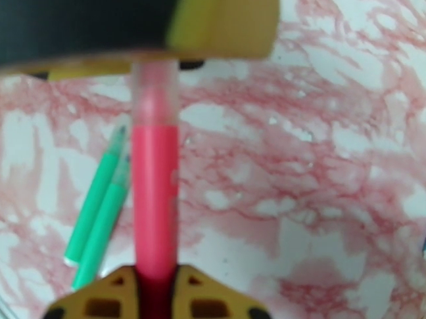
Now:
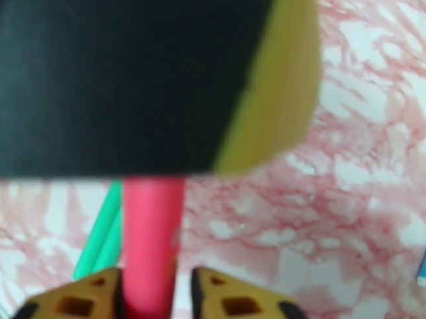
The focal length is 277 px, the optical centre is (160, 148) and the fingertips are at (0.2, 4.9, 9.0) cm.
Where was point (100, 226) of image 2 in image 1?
[91, 202]
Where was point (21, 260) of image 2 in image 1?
[14, 243]
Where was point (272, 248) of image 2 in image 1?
[271, 218]
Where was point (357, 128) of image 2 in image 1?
[354, 95]
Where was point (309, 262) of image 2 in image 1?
[311, 233]
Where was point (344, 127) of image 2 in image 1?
[341, 93]
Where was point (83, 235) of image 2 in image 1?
[74, 211]
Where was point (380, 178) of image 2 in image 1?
[380, 146]
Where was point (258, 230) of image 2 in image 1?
[256, 200]
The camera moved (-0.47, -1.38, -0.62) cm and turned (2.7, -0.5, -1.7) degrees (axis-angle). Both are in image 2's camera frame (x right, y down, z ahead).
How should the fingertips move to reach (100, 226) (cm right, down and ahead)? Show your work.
In image 1: (91, 202)
Lens distortion: too large to triangulate
Estimated depth ≈ 21.3 cm
Right of the camera ≈ -4.9 cm
Down from the camera ≈ 6.4 cm
Offset = (right, down, depth) - fingertips = (-4.9, 6.4, 21.3) - (0.2, 4.9, 9.0) = (-5.1, 1.5, 12.3) cm
Is that point where the fingertips would close? no
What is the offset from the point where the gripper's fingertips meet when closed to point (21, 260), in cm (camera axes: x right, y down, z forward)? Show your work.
In image 1: (14, 243)
Lens distortion: small
With the camera's turn undone = (14, 243) rotated by (-2.7, 0.5, 1.7) degrees = (12, 253)
Disparity in x = 12 - 21 = -9 px, too small to triangulate
Estimated depth ≈ 23.5 cm
Right of the camera ≈ -14.2 cm
Down from the camera ≈ 11.5 cm
Offset = (right, down, depth) - fingertips = (-14.2, 11.5, 23.5) - (0.2, 4.9, 9.0) = (-14.4, 6.6, 14.5) cm
Is that point where the fingertips would close? no
